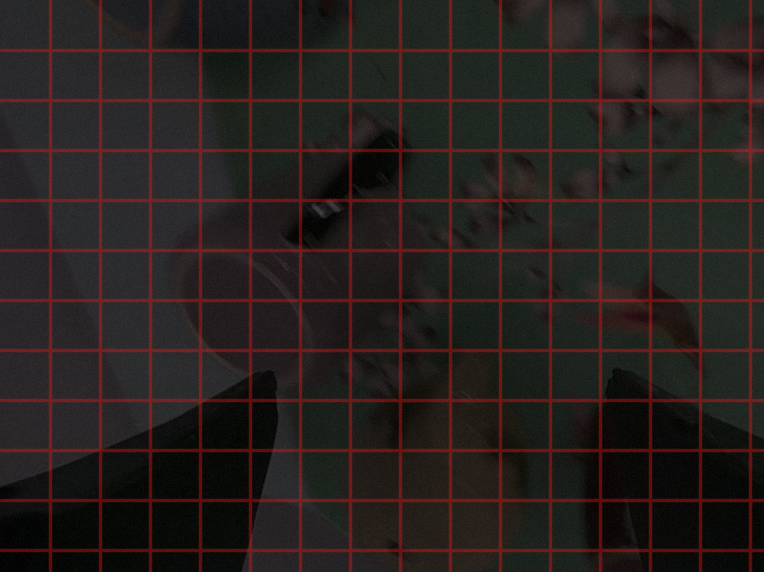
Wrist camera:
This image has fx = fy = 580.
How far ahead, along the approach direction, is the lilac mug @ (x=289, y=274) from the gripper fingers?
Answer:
7.1 cm
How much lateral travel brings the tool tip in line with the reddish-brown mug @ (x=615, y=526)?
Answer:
right: 7.3 cm
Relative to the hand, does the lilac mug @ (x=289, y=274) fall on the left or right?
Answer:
left
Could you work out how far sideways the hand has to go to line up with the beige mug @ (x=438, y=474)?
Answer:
left: 0.4 cm
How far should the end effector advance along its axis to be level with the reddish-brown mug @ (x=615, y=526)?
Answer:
0.5 cm
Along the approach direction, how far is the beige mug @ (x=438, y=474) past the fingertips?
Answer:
3.5 cm
